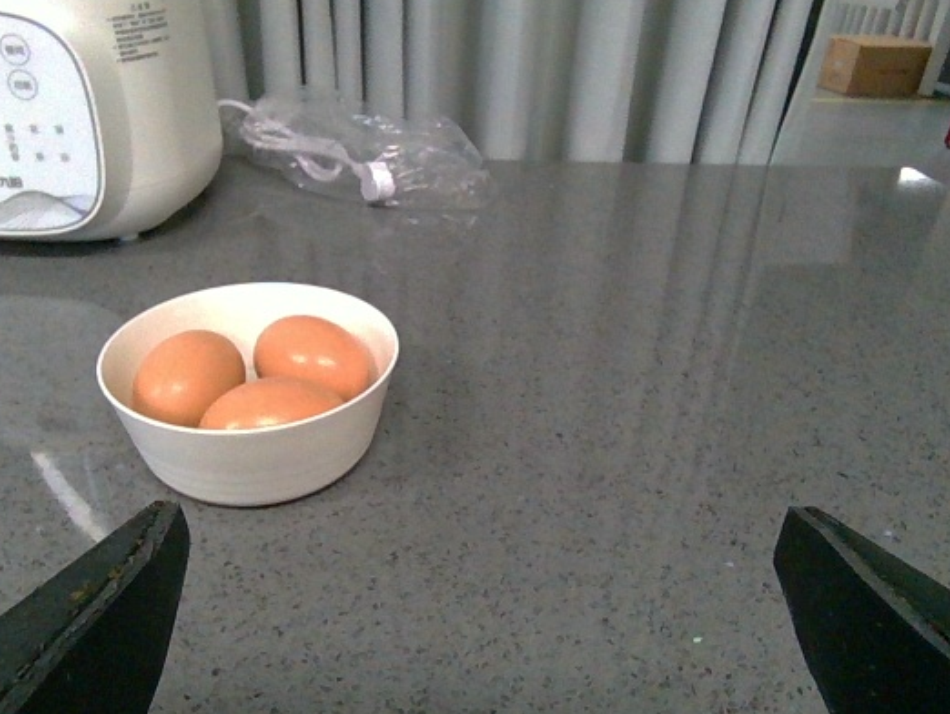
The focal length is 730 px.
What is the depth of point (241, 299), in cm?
33.8
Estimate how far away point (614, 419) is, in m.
0.335
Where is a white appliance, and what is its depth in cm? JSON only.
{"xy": [28, 61], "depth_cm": 40.9}
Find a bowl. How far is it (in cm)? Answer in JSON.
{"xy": [273, 463], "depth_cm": 25.8}
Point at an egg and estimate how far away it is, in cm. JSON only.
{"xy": [310, 348], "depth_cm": 30.6}
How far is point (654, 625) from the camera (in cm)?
23.5
